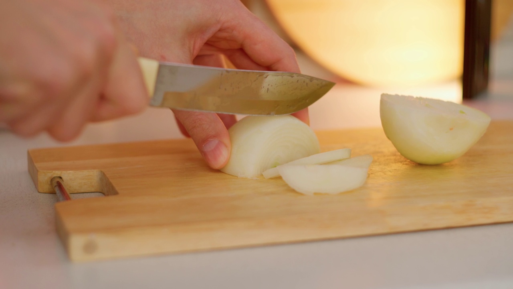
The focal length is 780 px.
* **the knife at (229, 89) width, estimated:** 3cm
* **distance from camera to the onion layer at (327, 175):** 56cm
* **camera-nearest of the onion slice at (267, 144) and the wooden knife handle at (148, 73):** the wooden knife handle
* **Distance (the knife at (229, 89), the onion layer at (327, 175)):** 10cm
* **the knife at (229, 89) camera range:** 57cm
